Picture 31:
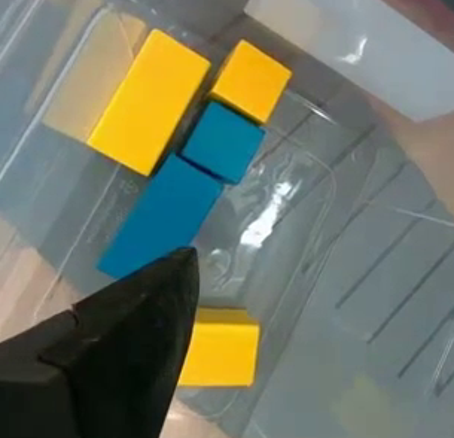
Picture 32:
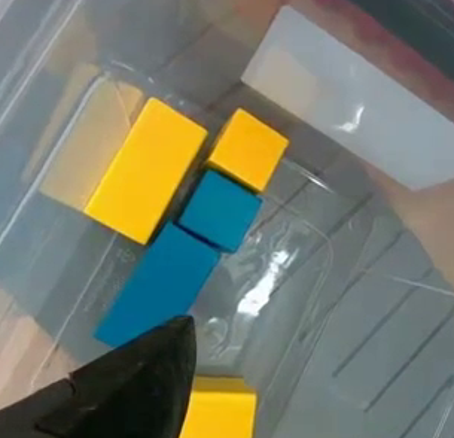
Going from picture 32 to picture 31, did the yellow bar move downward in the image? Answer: No.
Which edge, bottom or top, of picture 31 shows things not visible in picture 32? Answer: Bottom.
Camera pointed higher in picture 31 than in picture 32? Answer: No.
